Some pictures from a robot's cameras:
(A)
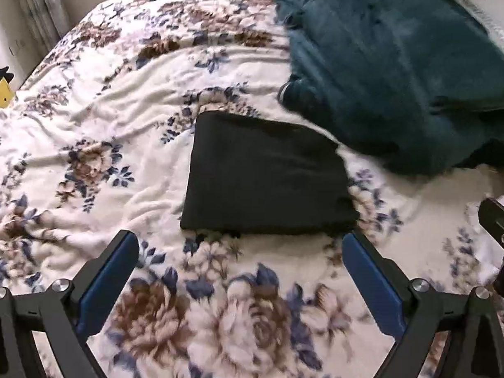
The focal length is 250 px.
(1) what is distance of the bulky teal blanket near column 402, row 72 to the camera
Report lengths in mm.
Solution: Around 443 millimeters
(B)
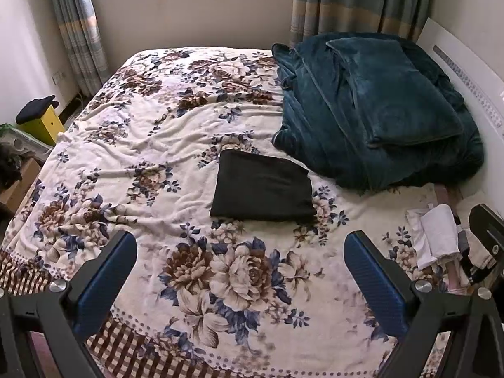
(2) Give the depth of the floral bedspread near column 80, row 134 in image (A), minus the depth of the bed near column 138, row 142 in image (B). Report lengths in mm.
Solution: -402 millimeters
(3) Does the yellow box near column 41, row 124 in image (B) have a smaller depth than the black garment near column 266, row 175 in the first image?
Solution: No
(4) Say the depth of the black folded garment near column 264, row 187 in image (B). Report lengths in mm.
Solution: Around 756 millimeters
